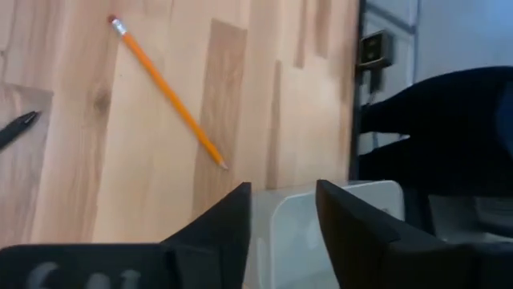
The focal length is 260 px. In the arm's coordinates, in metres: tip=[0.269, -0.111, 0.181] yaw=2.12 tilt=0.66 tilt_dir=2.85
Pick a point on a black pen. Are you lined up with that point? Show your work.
Black pen: at (20, 124)
Where the gripper would land if it went straight down: (179, 177)
Offset right in the picture ~ -0.130 m
Offset up in the picture ~ 0.047 m
Picture right, in the arm's axes = (cos(yaw), sin(yaw)) = (cos(2.12), sin(2.12)) = (-0.522, 0.853)
Picture up, in the arm's axes = (-sin(yaw), cos(yaw)) = (-0.853, -0.522)
Move = offset right * picture right + offset up * picture up = -0.130 * (-0.522, 0.853) + 0.047 * (-0.853, -0.522) = (0.028, -0.135) m
Goal = tip + move = (0.269, -0.111) + (0.028, -0.135) = (0.297, -0.246) m
Distance to move = sqrt(0.028**2 + (-0.135)**2) = 0.138 m
Lined up (within 0.02 m)? 0.138 >= 0.02, so no
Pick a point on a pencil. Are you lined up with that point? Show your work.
Pencil: at (129, 40)
Where the gripper would land if it went straight down: (179, 177)
Offset right in the picture ~ -0.053 m
Offset up in the picture ~ 0.134 m
Picture right, in the arm's axes = (cos(yaw), sin(yaw)) = (cos(2.12), sin(2.12)) = (-0.522, 0.853)
Picture up, in the arm's axes = (-sin(yaw), cos(yaw)) = (-0.853, -0.522)
Move = offset right * picture right + offset up * picture up = -0.053 * (-0.522, 0.853) + 0.134 * (-0.853, -0.522) = (-0.087, -0.115) m
Goal = tip + move = (0.269, -0.111) + (-0.087, -0.115) = (0.182, -0.226) m
Distance to move = sqrt((-0.087)**2 + (-0.115)**2) = 0.144 m
Lined up (within 0.02 m)? 0.144 >= 0.02, so no
